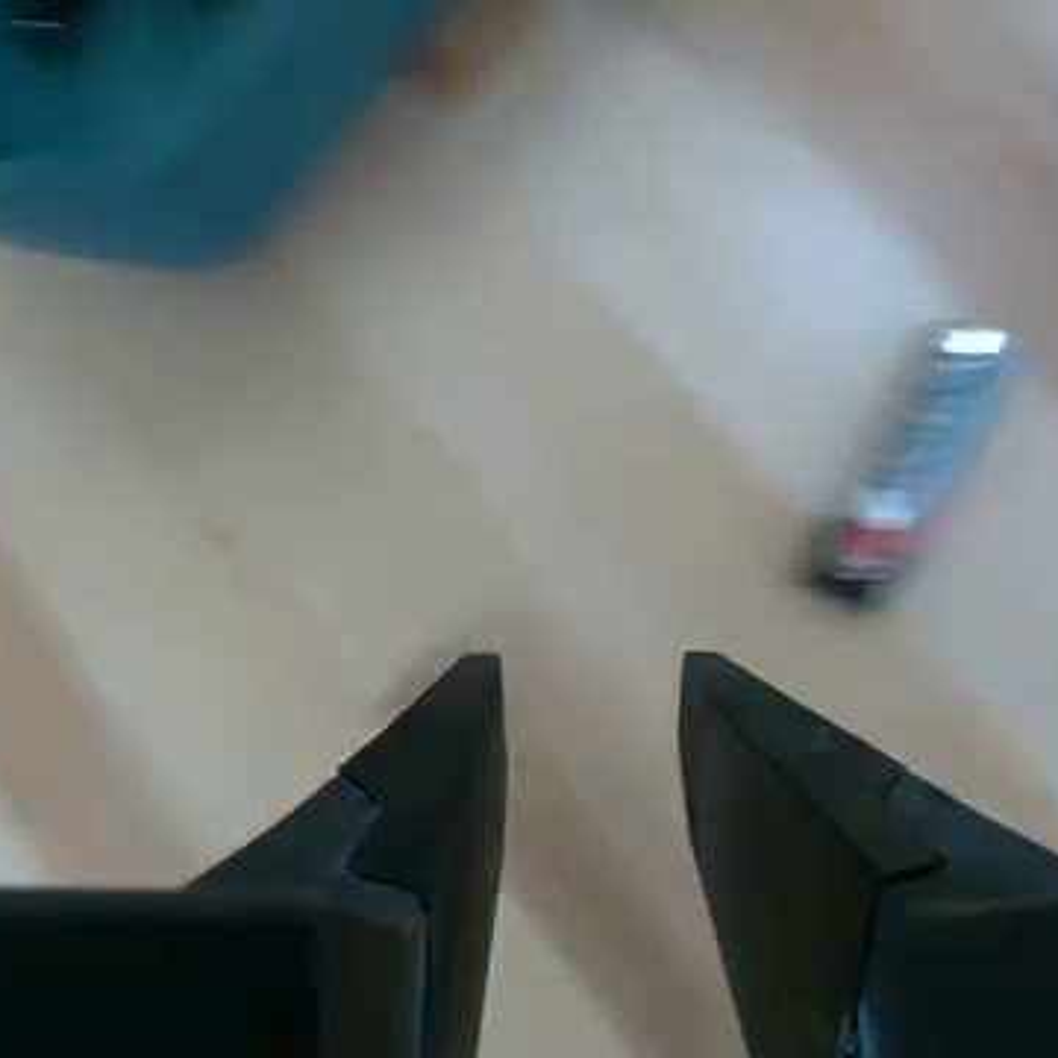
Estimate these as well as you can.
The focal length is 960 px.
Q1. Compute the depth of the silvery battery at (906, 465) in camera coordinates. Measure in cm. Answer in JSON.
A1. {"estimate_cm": 16.3}

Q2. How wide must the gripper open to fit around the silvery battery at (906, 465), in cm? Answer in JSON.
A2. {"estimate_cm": 1.5}

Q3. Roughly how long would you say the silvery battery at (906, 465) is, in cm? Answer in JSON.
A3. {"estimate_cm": 5.2}

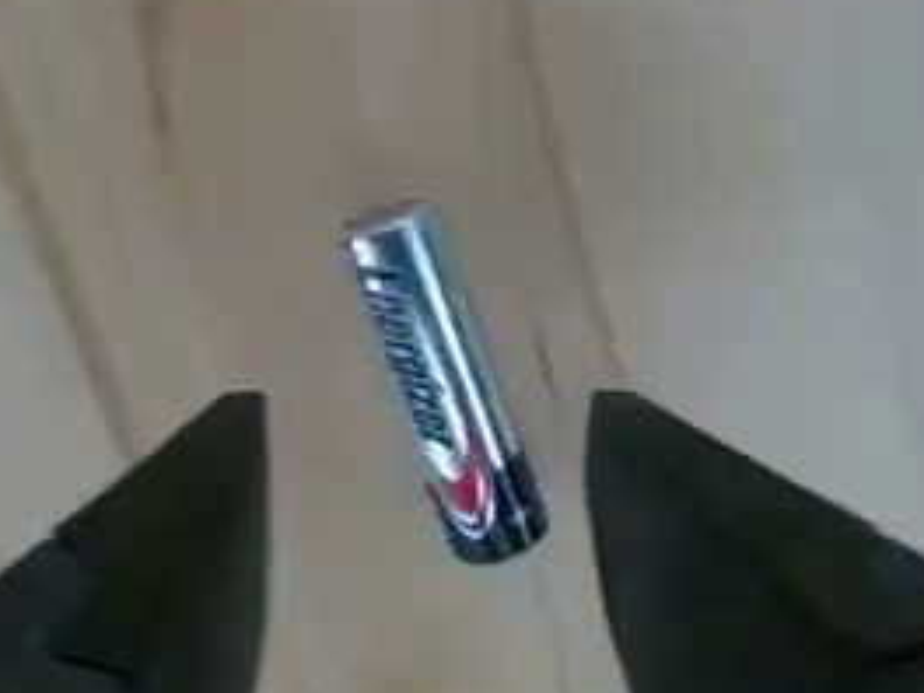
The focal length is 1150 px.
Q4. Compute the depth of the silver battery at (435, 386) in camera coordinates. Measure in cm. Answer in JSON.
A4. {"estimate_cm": 15.5}

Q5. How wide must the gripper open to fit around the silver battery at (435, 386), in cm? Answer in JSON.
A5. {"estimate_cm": 1.3}

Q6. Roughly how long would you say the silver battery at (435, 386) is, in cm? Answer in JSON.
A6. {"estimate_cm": 5.1}

